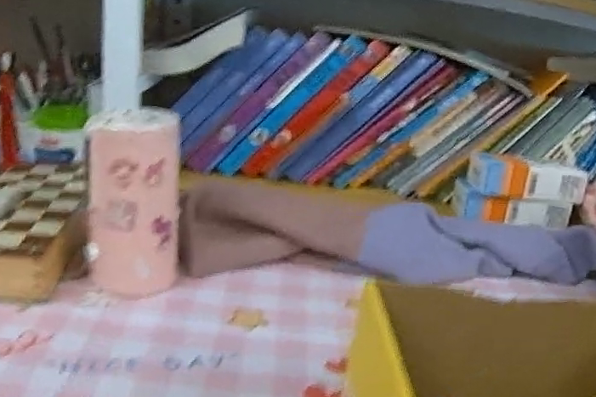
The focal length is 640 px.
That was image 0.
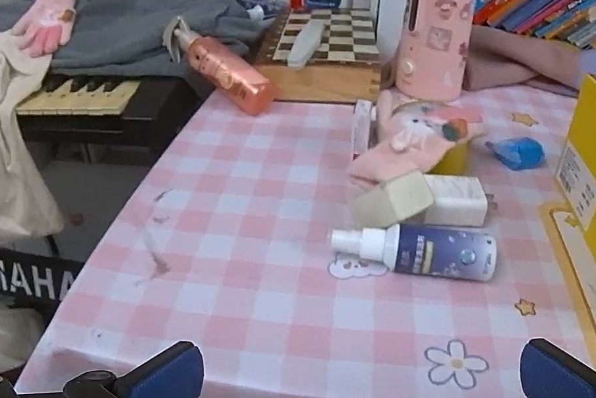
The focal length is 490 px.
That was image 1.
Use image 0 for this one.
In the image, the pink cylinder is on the left.
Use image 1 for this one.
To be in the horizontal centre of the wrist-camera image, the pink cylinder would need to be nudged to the left.
